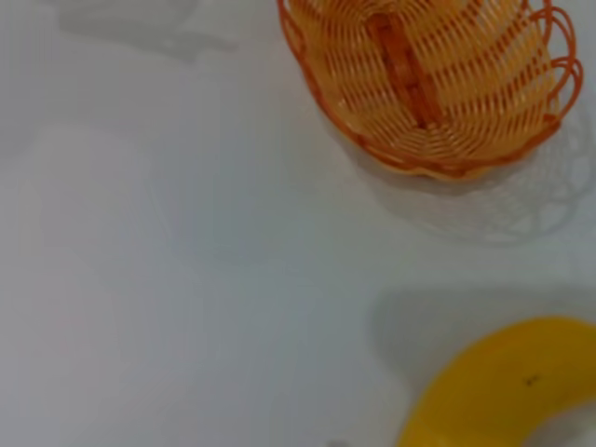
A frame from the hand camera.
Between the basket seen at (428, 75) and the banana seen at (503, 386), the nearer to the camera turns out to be the banana.
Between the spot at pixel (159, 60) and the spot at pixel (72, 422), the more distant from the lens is the spot at pixel (159, 60).
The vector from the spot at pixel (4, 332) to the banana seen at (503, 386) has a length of eight inches.
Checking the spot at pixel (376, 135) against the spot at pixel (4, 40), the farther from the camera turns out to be the spot at pixel (4, 40).
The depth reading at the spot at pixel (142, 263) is ten inches.
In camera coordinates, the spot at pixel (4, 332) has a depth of ten inches.
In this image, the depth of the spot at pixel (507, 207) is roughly ten inches.
